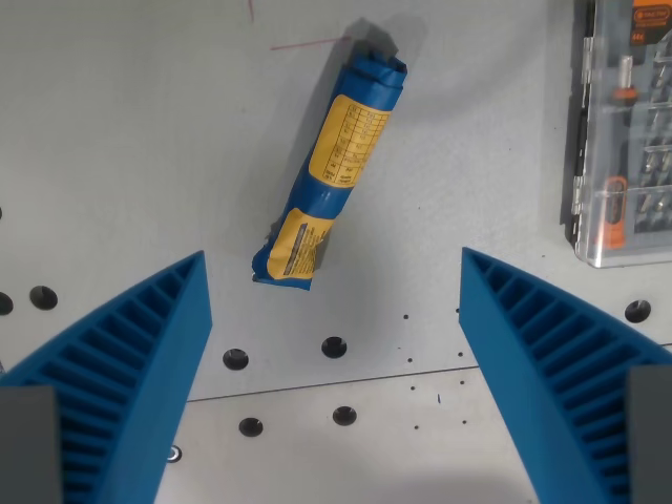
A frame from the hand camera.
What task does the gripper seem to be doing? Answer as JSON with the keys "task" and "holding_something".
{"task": "reaching toward a rolled blue and yellow packet on the table, perhaps to pick it up", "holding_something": false}
nearer the camera? pixel (236, 436) or pixel (240, 93)
pixel (240, 93)
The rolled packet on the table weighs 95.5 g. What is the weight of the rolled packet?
The rolled packet weighs 95.5 g.
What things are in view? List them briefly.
Blue and yellow rolled packet, clear tool case, blue gripper fingers, table with holes
distance from camera to the blue bag at pixel (333, 168)? Round it. Say it as you would aloud.
thirty-six centimetres
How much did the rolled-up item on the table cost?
The photo doesn't show its price, so I can't tell.
